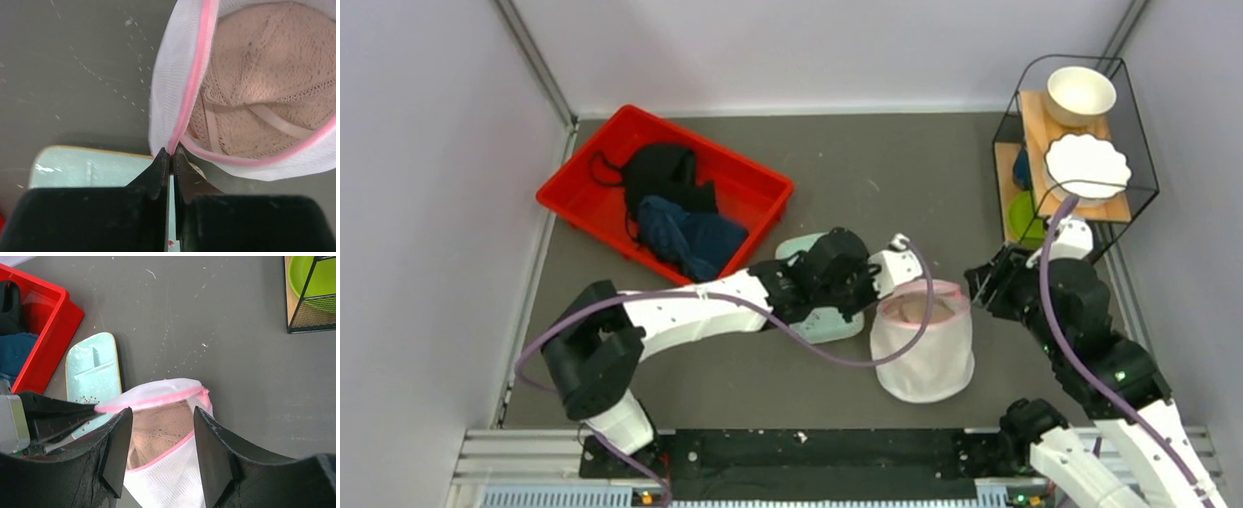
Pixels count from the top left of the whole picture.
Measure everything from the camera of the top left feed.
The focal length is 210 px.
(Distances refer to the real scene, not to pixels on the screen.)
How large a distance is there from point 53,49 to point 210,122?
0.240m

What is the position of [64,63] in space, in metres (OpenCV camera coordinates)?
(-0.147, -0.087, 0.283)

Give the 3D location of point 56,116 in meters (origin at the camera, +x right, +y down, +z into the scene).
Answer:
(-0.158, -0.013, 0.282)

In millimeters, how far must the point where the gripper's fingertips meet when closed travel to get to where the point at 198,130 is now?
84

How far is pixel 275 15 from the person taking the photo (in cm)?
18.7

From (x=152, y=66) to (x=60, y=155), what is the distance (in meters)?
0.161

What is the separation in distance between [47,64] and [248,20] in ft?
0.872

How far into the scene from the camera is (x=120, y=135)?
0.872 ft

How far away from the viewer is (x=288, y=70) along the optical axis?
190 millimetres

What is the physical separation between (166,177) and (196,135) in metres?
0.139

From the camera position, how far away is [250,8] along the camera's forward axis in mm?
192

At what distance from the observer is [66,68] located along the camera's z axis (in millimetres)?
282

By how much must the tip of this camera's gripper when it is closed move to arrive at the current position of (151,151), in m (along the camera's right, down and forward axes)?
(-0.025, 0.012, 0.109)

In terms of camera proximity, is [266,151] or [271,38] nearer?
[271,38]

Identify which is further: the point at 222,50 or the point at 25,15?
the point at 25,15

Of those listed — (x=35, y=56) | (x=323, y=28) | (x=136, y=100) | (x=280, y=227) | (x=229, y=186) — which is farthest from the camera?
(x=35, y=56)

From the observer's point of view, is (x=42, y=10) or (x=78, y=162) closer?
(x=78, y=162)

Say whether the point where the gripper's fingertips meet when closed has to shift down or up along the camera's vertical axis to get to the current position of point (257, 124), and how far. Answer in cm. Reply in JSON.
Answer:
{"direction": "up", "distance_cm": 2.1}

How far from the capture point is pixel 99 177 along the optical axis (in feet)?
0.844

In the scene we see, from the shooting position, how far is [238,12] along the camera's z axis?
0.195 metres

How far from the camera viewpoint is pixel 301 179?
229 mm

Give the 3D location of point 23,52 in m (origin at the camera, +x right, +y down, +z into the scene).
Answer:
(-0.214, -0.107, 0.295)

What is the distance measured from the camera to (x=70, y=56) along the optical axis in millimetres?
282

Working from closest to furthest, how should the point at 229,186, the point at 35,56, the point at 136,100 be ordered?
the point at 229,186 < the point at 136,100 < the point at 35,56

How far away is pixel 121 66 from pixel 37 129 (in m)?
0.150

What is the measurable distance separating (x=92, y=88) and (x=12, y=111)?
0.130 meters

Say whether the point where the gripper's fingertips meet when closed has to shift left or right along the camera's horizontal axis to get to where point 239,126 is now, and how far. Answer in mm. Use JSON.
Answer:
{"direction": "right", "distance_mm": 74}
